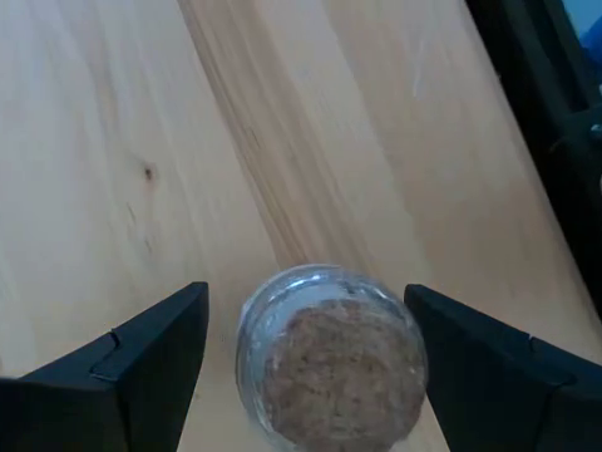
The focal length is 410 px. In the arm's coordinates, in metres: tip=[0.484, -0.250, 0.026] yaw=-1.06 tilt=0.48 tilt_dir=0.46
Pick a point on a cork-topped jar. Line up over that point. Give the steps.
Cork-topped jar: at (332, 358)
Spot straight below the gripper: (304, 301)
Offset right in the picture ≈ 0.001 m
Offset up in the picture ≈ -0.009 m
Picture right, in the arm's axes = (cos(yaw), sin(yaw)) = (cos(-1.06), sin(-1.06)) = (0.489, -0.872)
Picture up, in the arm's axes = (-sin(yaw), cos(yaw)) = (0.872, 0.489)
Move = offset right × picture right + offset up × picture up = 0.001 × (0.489, -0.872) + (-0.009) × (0.872, 0.489) = (-0.007, -0.005) m
Goal = tip + move = (0.484, -0.250) + (-0.007, -0.005) = (0.477, -0.255) m
Distance to move = √((-0.007)² + (-0.005)²) = 0.009 m
Lined up to begin with (within 0.02 m)? 0.009 < 0.02, so yes
